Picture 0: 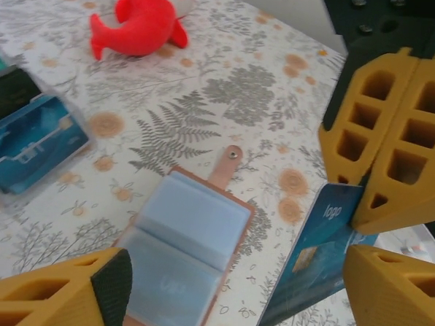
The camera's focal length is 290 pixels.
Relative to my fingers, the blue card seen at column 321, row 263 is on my right.
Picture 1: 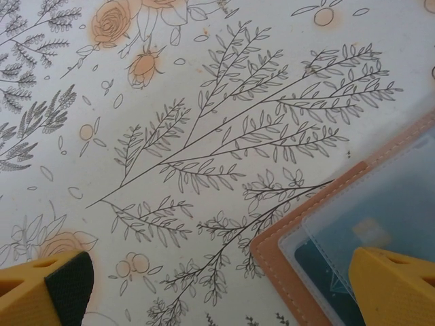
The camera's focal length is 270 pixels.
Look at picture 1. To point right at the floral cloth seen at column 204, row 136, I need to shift 0 in to the left and 1 in up.
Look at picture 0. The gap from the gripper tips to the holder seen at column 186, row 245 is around 7 in.
